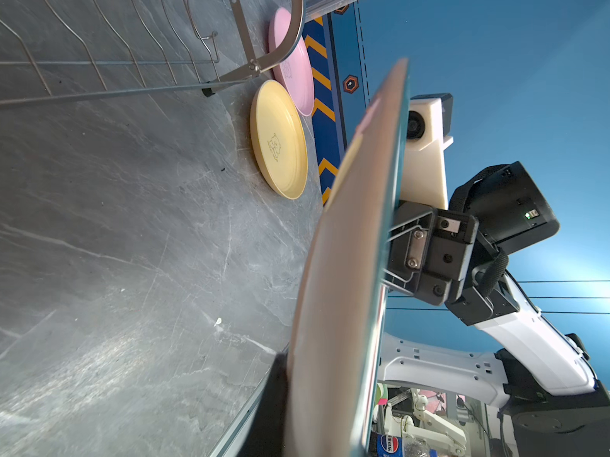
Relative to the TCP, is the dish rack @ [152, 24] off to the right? No.
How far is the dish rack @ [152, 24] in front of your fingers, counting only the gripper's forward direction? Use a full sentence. The forward distance from the fingertips along the gripper's pointing direction to the dish rack @ [152, 24] is 10.7 inches.
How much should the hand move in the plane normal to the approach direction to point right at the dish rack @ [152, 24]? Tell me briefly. Shift 6.0 inches to the left and 5.4 inches up.
